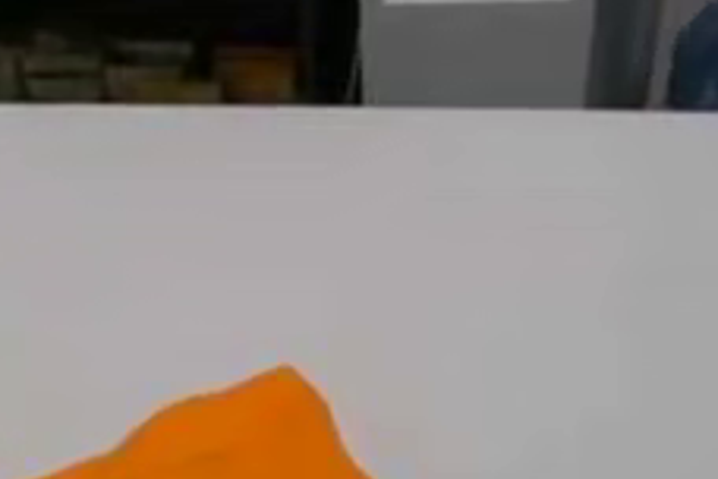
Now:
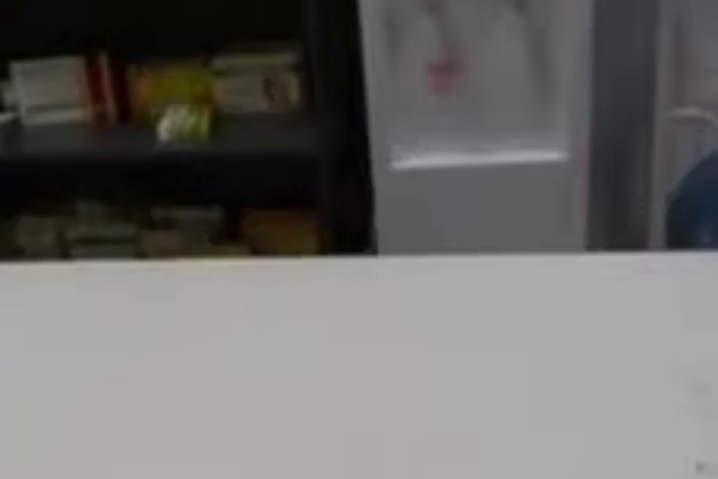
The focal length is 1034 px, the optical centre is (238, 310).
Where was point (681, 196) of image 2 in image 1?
[686, 45]
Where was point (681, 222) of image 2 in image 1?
[684, 74]
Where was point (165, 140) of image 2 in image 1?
out of view
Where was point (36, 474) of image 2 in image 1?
out of view
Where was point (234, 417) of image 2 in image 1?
[248, 321]
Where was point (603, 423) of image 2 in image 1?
out of view
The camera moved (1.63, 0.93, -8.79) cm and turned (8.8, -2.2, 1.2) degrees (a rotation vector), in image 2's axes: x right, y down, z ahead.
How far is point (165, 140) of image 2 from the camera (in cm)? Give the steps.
In image 1: out of view, so can't triangulate
Estimated depth ~ 164.3 cm
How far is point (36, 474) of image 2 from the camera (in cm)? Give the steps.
In image 1: out of view, so can't triangulate
Estimated depth ~ 37.2 cm
